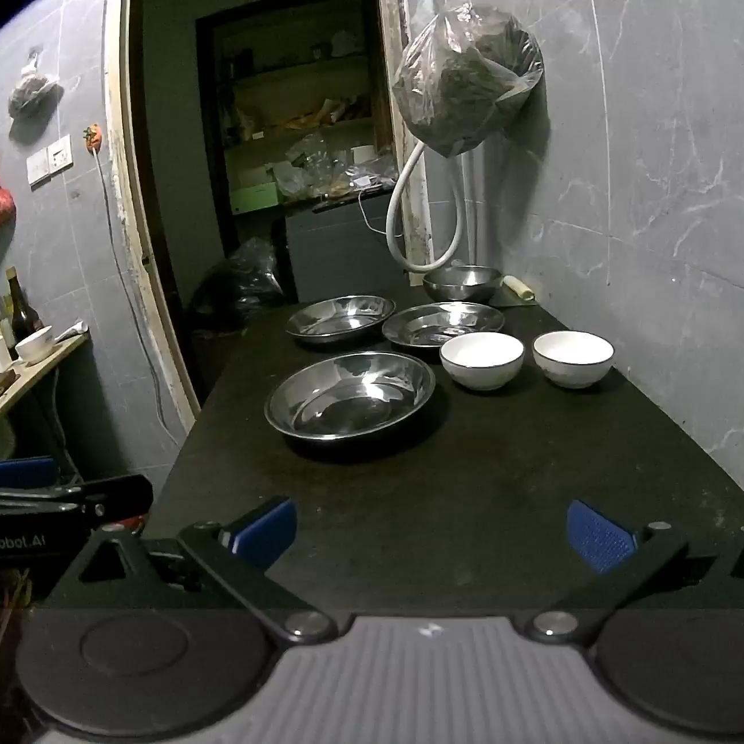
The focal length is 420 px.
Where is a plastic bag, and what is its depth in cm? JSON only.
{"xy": [466, 76], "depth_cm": 43.6}
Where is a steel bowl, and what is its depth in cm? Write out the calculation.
Location: (361, 394)
Edges: (268, 419), (433, 372)
Size in the image = √((433 − 268)² + (419 − 372)²) = 172 px
Physical size ≈ 16.2 cm
Depth = focal length × physical size ÷ size in the image = 420 × 16.2 ÷ 172 = 39.6 cm
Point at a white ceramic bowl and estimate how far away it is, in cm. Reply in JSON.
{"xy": [482, 349], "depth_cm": 45.9}
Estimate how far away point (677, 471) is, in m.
0.293
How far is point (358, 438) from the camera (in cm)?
33.8
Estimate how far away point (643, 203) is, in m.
0.336
